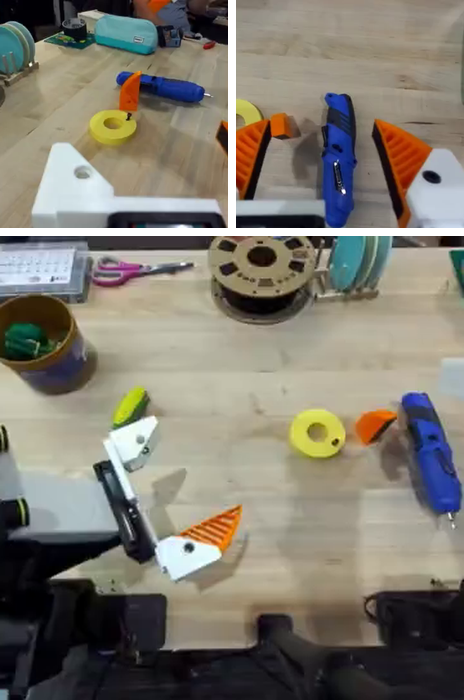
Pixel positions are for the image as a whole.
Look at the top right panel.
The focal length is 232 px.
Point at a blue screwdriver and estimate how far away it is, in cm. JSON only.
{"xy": [336, 158], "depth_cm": 35.1}
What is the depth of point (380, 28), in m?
0.43
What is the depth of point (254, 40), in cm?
43.0
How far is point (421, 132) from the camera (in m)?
0.40
